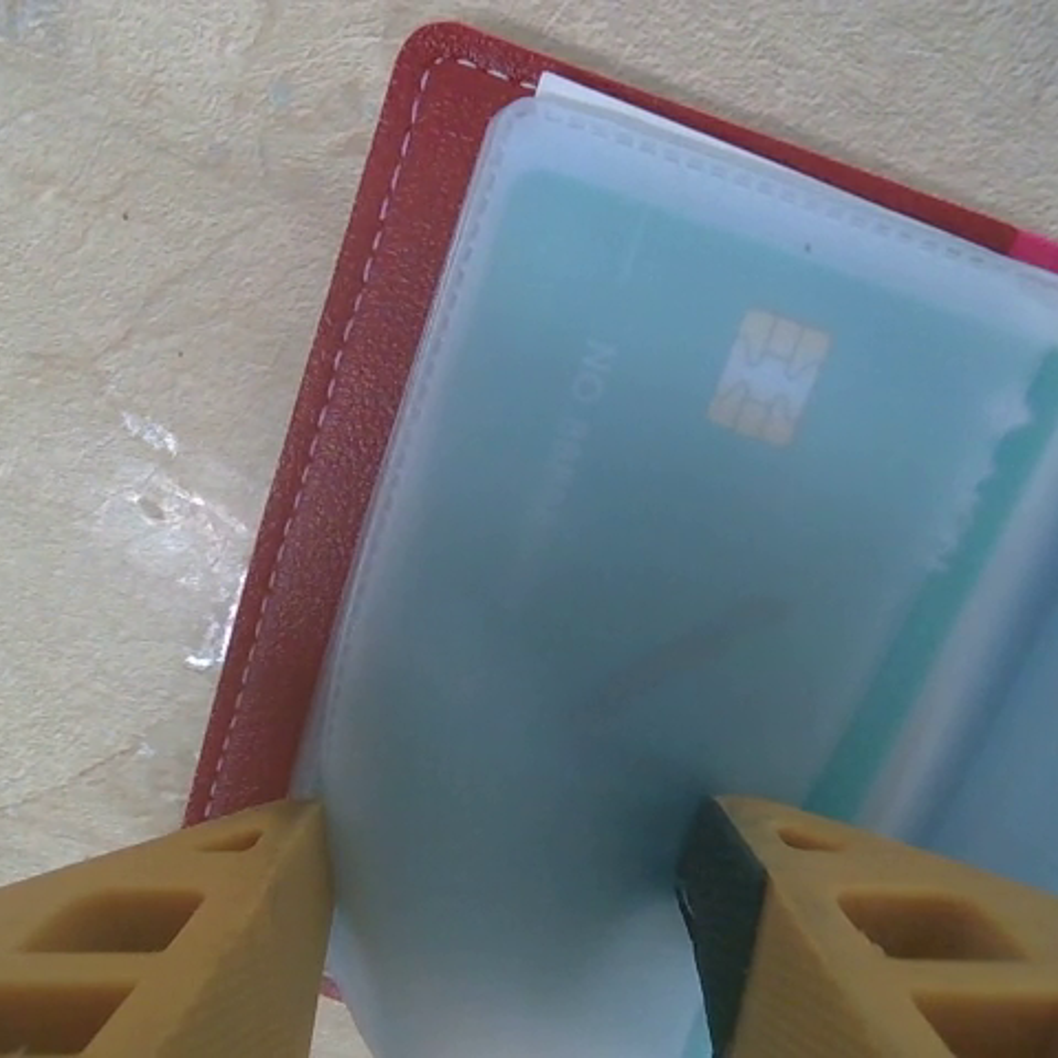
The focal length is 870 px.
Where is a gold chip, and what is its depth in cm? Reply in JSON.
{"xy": [768, 375], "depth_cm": 8.0}
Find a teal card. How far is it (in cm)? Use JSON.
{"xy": [695, 508], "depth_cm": 8.2}
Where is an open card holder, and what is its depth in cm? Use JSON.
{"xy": [309, 530], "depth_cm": 9.2}
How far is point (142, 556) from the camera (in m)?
0.10
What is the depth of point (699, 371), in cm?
8.0
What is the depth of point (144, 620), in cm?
10.1
